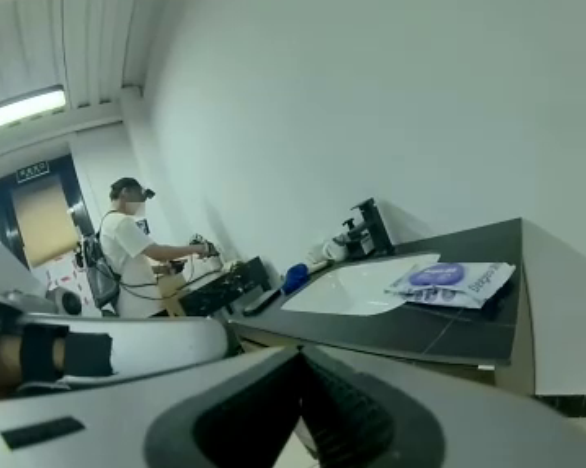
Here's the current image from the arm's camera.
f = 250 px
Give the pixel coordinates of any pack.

[452, 284]

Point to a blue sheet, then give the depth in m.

I can't see the blue sheet here.

